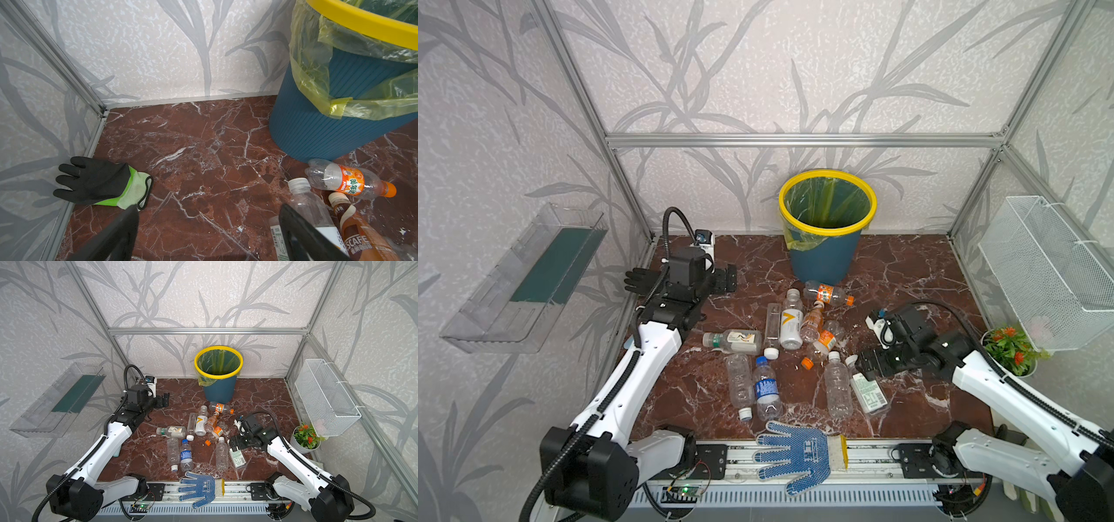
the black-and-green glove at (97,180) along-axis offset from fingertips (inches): 8.0
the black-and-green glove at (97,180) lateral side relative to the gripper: left
